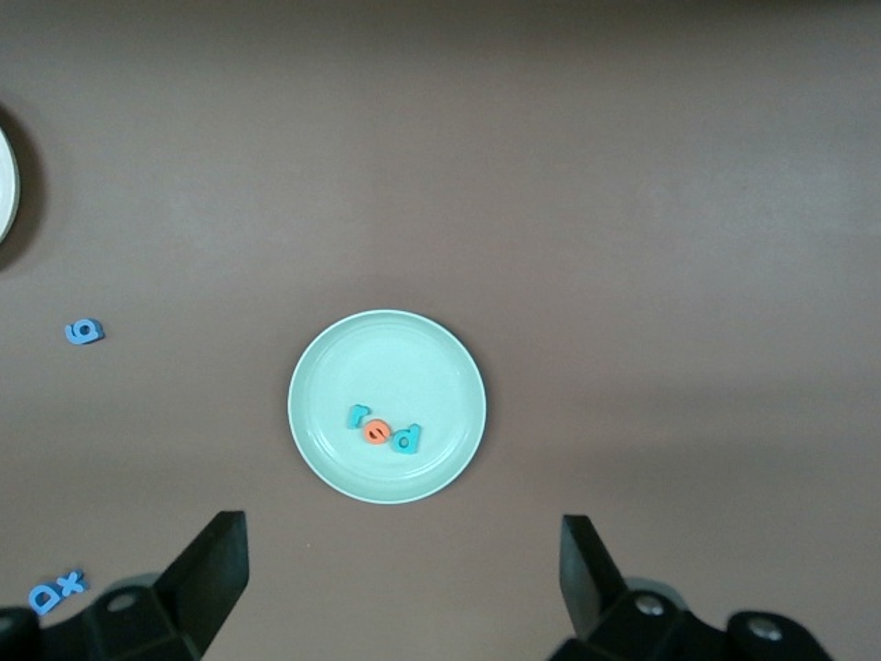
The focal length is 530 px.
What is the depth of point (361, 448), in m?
0.56
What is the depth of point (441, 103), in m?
0.53
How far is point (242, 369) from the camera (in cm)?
56.0
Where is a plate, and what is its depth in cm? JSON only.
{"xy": [393, 364], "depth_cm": 54.9}
